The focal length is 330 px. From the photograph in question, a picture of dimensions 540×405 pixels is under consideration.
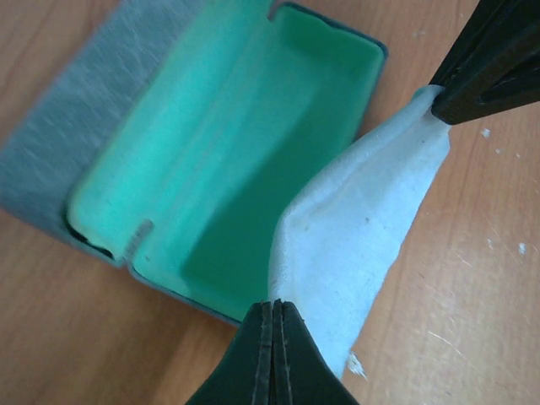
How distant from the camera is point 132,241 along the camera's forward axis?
12.4 cm

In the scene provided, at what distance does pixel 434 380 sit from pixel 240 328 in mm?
112

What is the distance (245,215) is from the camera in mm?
150

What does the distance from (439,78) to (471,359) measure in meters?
0.122

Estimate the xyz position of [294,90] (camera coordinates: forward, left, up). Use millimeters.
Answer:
(177, -15, 61)

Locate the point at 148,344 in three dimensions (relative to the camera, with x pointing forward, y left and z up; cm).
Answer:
(12.9, 4.6, -5.5)

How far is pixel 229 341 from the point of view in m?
0.134

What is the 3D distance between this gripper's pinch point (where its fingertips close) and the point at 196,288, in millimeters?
49

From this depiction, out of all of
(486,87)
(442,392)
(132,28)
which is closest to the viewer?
(132,28)

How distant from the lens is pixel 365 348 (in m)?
0.141

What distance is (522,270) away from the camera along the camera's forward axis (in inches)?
6.46

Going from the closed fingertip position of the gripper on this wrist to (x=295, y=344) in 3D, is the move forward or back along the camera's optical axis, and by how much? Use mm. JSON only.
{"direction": "back", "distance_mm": 27}

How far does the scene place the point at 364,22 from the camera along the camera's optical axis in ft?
0.670

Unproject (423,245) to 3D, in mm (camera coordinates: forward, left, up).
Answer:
(160, -77, -21)

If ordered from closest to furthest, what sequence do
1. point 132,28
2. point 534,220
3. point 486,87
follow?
point 132,28 < point 486,87 < point 534,220

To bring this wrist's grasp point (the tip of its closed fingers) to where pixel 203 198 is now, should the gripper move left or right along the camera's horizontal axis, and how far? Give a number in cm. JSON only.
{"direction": "left", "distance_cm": 3.0}

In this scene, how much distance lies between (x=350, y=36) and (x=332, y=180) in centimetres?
9.9

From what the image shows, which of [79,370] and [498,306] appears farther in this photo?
[498,306]

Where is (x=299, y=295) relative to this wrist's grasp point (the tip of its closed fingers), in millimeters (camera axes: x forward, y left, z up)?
(24, -10, 2)

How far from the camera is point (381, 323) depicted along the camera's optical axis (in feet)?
0.476

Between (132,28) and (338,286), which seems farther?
(338,286)

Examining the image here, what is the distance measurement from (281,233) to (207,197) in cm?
4.7

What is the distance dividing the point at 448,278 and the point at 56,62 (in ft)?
0.719

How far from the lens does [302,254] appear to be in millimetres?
124

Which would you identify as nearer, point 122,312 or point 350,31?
point 122,312

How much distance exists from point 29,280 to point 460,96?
0.590ft

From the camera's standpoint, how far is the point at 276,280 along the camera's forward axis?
4.26 inches
